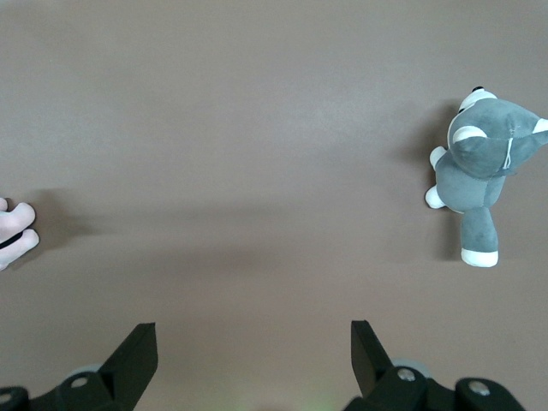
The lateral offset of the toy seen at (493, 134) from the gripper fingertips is 12.2 in to the right.
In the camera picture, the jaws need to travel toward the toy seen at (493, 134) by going up.
